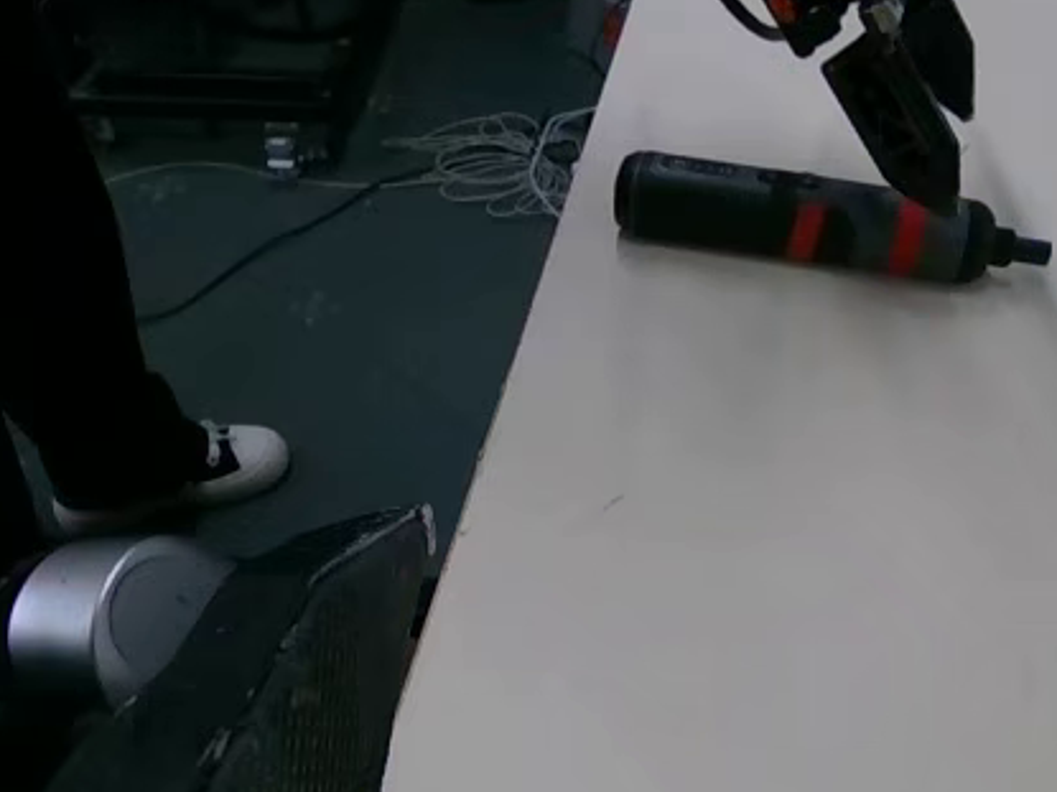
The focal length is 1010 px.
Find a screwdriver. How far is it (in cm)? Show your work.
Position in the image: (826, 222)
Edge pixels: (615, 192), (1049, 254)
Size in pixels = sqrt((1049 - 615)^2 + (254 - 192)^2) = 438 px
True size: about 17.4 cm
Distance = focal length * true size / size in pixels = 1010 * 17.4 / 438 = 40.1 cm
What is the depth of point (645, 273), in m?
0.397
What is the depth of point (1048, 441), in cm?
34.3
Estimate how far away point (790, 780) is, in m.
0.253
